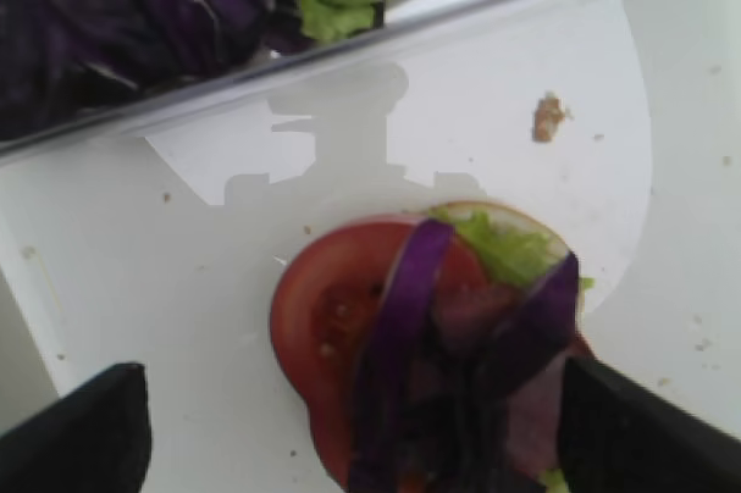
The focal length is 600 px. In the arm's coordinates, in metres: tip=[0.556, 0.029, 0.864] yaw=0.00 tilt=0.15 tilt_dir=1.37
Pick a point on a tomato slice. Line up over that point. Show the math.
Tomato slice: at (326, 316)
Going straight down, the gripper lands at: (352, 360)
Offset right in the picture ≈ -0.006 m
Offset up in the picture ≈ 0.005 m
Picture right, in the arm's axes = (cos(yaw), sin(yaw)) = (cos(0.00), sin(0.00)) = (1.000, 0.000)
Picture up, in the arm's axes = (-sin(yaw), cos(yaw)) = (0.000, 1.000)
Move = offset right × picture right + offset up × picture up = -0.006 × (1.000, 0.000) + 0.005 × (0.000, 1.000) = (-0.006, 0.005) m
New position = tip + move = (0.556, 0.029) + (-0.006, 0.005) = (0.550, 0.034) m
Distance to move = √((-0.006)² + 0.005²) = 0.008 m
Lined up to begin with (within 0.02 m)? 0.008 < 0.02, so yes
